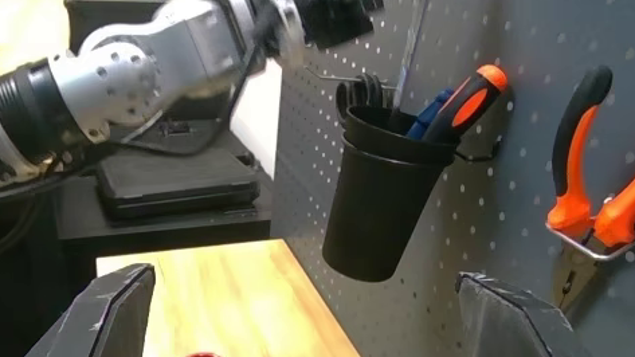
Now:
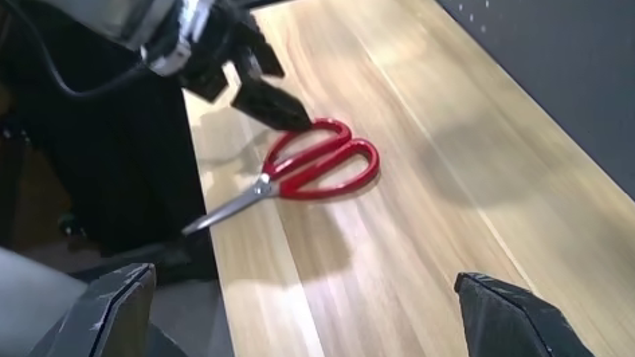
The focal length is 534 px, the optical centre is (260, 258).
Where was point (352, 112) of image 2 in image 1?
[230, 350]
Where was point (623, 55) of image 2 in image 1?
[404, 342]
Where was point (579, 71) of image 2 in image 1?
[383, 344]
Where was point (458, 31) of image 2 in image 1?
[314, 292]
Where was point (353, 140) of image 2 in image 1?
out of view
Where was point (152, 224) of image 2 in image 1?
out of view
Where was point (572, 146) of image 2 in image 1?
out of view
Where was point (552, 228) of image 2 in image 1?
out of view
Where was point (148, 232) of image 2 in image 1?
out of view
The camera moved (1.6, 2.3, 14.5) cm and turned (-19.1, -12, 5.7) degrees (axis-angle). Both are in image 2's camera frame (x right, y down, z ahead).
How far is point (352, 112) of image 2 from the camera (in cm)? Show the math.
Match in image 1: (230, 350)
Lens distortion: small
With the camera's turn undone = (230, 350) rotated by (19.1, 12, -5.7) degrees = (344, 167)
Shift in y = 167 − 112 = 55 px
Pixels from centre = 167 − 258 = -91 px
Depth = (focal length × move down − pixels from centre × move ahead) / shift = (534 × 2.3 − (-91) × 14.5) / 55 = (1228.2 − (-1319.5)) / 55 = 2547.7 / 55 = 46.3 cm
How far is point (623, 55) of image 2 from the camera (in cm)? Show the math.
Match in image 1: (404, 342)
Lens distortion: too large to triangulate
Depth ≈ 33.6 cm
